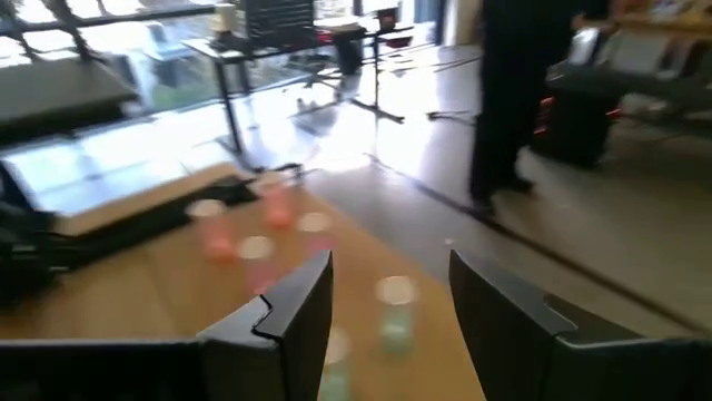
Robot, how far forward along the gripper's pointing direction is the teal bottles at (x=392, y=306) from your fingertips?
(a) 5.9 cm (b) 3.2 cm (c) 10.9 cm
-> (c)
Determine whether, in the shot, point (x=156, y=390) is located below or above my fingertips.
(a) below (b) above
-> (a)
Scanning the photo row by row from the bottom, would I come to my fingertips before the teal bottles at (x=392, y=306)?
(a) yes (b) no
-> (b)
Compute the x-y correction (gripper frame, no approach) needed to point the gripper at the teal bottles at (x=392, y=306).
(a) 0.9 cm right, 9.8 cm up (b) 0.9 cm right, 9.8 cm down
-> (b)
